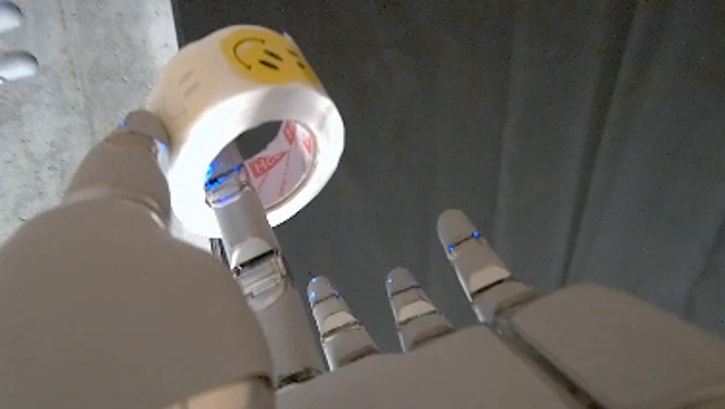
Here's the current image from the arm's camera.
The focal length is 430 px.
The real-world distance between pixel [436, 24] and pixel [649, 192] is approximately 269 mm.
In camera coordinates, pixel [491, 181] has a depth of 521 mm.
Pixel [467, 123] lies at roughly 527 mm from the camera.
